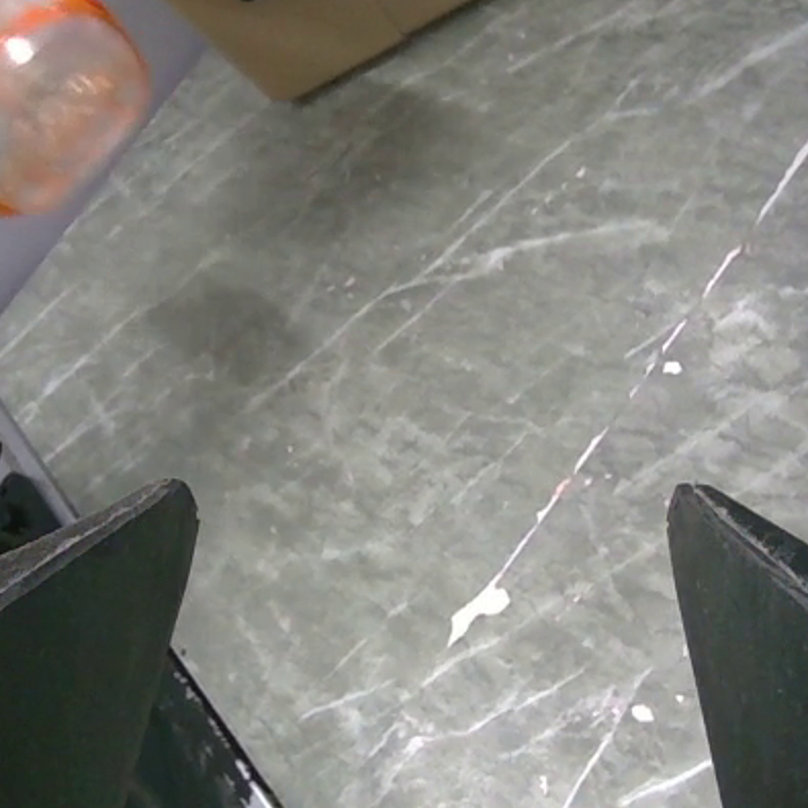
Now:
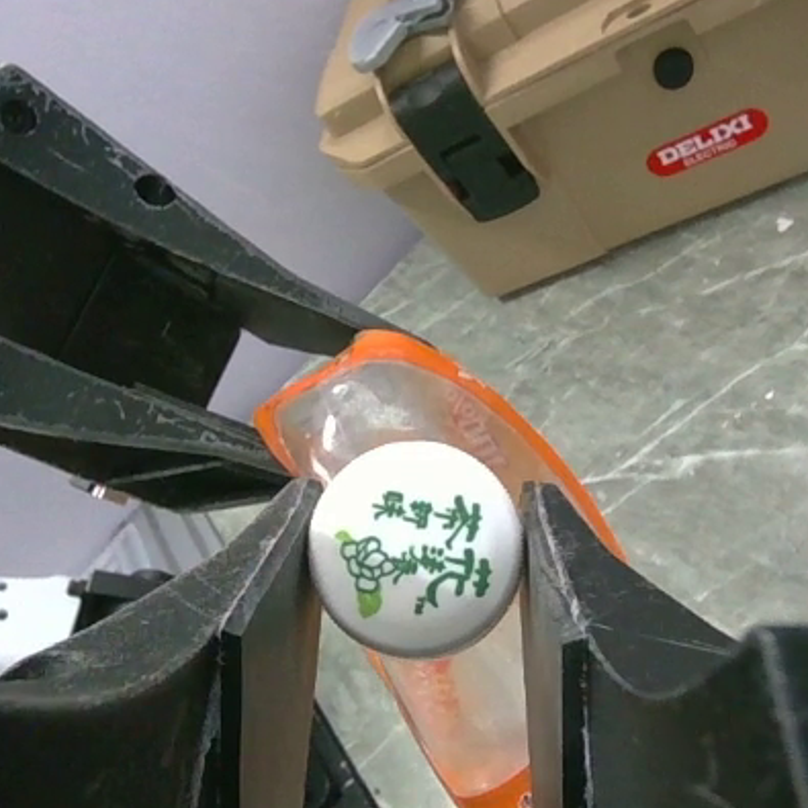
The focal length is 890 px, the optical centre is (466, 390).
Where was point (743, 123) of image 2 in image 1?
out of view
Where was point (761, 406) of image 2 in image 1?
[573, 185]
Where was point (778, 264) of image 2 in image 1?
[587, 30]
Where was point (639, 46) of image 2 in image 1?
out of view
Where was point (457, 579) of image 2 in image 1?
moved
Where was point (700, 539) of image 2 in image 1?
[511, 337]
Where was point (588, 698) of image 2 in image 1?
on the gripper
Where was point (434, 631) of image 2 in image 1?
moved
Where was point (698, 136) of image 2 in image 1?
out of view
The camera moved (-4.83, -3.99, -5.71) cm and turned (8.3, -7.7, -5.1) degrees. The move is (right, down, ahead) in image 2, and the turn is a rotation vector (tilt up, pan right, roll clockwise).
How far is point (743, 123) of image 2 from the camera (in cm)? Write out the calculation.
Match in image 1: out of view, so can't triangulate
Depth ≈ 55.1 cm
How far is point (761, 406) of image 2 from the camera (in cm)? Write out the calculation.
Match in image 1: (573, 185)
Lens distortion: small
With the camera's turn undone = (573, 185) rotated by (-8.3, 7.7, 5.1) degrees = (706, 329)
Parallax in y = 329 - 406 = -77 px
Pixels from centre = 329 - 390 = -61 px
Depth = (focal length · move down - pixels from centre · move ahead) / parallax = (890 · (-3.99) - (-61) · (-5.71)) / (-77) = (-3551.1 - 348.31) / (-77) = -3899.41 / (-77) = 50.6 cm
